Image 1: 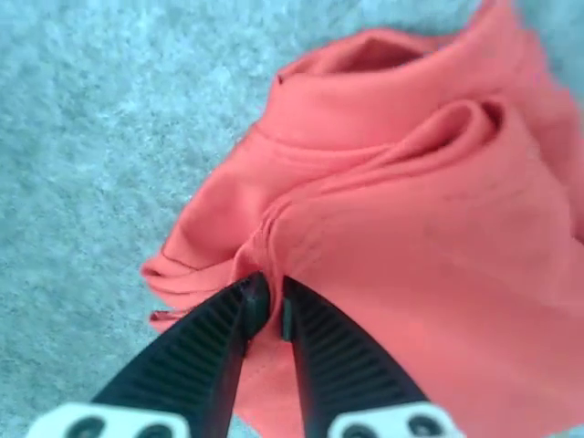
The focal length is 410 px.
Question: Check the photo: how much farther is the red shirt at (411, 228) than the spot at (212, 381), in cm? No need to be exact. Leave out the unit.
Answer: 4

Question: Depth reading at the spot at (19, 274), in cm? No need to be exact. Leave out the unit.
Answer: 15

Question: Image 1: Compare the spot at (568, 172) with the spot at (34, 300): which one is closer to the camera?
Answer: spot at (568, 172)

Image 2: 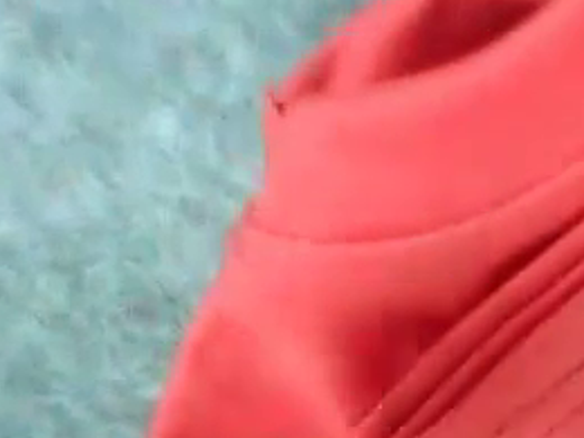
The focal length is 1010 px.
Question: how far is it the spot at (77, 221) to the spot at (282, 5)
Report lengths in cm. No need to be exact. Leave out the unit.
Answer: 4

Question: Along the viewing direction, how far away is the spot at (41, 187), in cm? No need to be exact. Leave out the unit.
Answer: 15

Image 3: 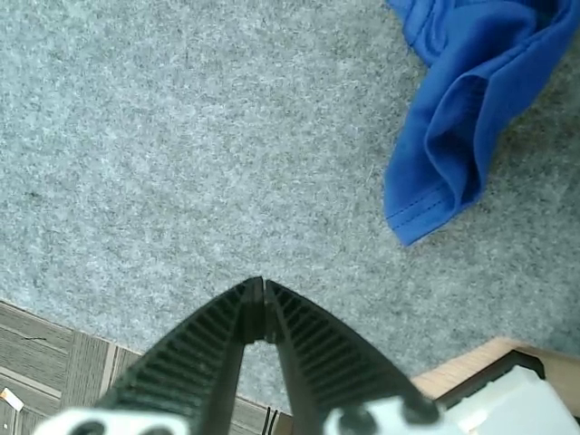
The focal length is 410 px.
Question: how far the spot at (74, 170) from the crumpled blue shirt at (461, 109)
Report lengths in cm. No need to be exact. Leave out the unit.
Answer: 20

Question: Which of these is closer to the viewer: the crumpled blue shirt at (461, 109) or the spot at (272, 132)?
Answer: crumpled blue shirt at (461, 109)

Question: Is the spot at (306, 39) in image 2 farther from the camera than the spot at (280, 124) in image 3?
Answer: No

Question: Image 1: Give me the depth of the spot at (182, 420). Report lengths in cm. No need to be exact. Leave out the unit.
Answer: 7

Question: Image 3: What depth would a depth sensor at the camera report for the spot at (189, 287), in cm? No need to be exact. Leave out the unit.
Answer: 24

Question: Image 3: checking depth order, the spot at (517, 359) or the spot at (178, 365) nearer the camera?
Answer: spot at (178, 365)

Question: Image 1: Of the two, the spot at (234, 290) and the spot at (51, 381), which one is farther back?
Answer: spot at (51, 381)

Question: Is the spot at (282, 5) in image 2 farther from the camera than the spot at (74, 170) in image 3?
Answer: No

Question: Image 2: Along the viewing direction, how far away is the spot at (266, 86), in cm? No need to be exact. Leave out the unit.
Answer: 14

